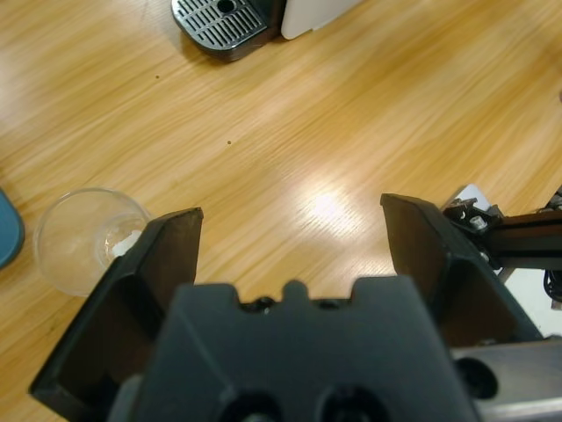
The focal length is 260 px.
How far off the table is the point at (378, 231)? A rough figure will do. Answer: 0 cm
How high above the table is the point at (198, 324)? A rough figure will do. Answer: 23 cm
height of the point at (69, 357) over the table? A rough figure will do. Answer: 21 cm
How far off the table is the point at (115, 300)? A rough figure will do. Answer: 20 cm
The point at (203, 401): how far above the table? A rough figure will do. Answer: 24 cm
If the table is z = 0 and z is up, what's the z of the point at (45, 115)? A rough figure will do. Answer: 0 cm
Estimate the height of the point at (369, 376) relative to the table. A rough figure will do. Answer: 24 cm
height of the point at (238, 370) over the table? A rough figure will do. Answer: 23 cm
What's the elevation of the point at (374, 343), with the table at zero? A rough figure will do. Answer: 24 cm
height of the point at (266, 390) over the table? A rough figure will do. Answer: 24 cm
